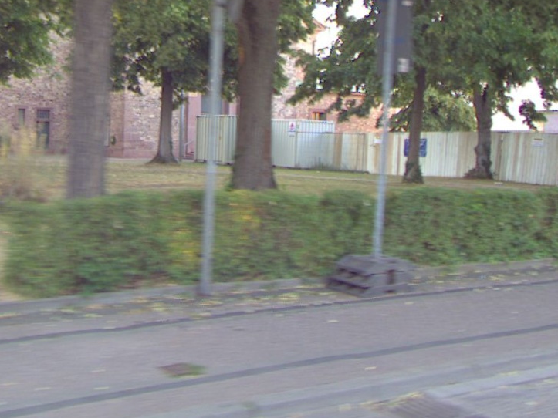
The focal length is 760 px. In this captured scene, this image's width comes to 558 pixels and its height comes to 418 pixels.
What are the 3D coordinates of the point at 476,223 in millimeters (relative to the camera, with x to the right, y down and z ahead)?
(2354, 152, 10234)

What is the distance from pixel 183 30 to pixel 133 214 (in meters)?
23.2

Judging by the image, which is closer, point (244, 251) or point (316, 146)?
point (244, 251)

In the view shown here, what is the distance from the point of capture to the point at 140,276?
7.21m

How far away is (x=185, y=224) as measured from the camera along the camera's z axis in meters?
7.39

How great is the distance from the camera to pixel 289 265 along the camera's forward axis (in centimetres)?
823

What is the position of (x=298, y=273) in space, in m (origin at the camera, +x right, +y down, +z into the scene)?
(0.17, 0.64, 8.19)

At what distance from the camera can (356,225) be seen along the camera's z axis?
8.90 m

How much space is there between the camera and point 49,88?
54.8 m

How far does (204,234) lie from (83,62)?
198 cm

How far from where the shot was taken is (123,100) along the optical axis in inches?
2038

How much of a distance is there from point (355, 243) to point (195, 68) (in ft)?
78.4

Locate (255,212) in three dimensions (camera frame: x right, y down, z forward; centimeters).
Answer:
(-26, 3, 795)

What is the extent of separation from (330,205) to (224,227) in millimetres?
1526

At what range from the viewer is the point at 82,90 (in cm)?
717

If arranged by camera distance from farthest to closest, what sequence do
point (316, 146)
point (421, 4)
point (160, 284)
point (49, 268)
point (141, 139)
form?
point (141, 139) → point (316, 146) → point (421, 4) → point (160, 284) → point (49, 268)

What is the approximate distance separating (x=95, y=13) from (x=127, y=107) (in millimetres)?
46106

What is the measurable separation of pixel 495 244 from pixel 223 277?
4.29 m

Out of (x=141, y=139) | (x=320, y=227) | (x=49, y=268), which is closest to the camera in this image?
(x=49, y=268)

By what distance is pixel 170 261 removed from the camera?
7287 millimetres

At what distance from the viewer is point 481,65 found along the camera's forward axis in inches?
837

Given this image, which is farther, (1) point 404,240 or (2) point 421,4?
(2) point 421,4

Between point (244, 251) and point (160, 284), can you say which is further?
point (244, 251)
